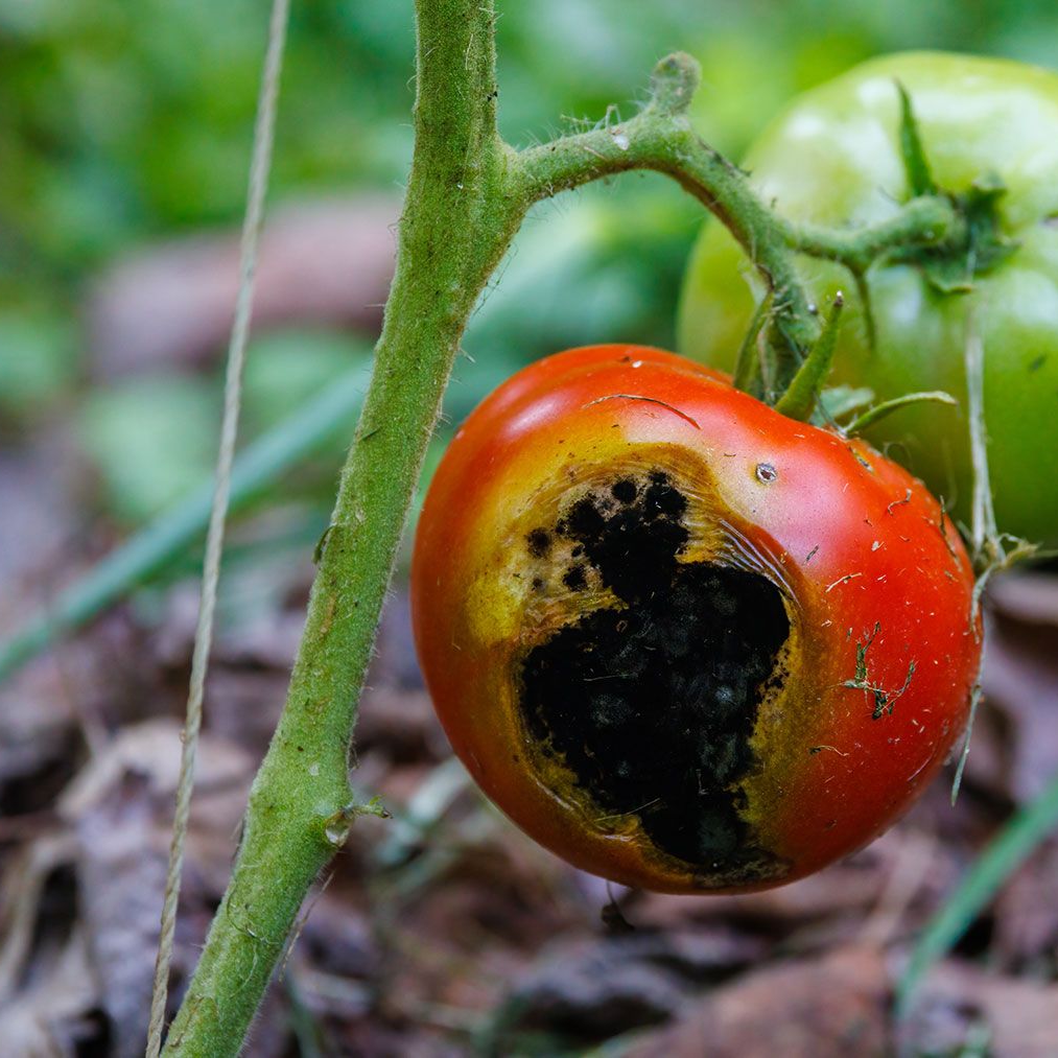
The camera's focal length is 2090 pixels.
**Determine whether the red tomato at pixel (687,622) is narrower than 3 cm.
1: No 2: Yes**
1

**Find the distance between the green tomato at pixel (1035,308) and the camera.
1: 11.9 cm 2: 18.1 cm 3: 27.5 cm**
3

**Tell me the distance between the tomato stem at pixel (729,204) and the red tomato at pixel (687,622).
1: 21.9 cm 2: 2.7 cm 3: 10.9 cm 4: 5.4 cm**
4

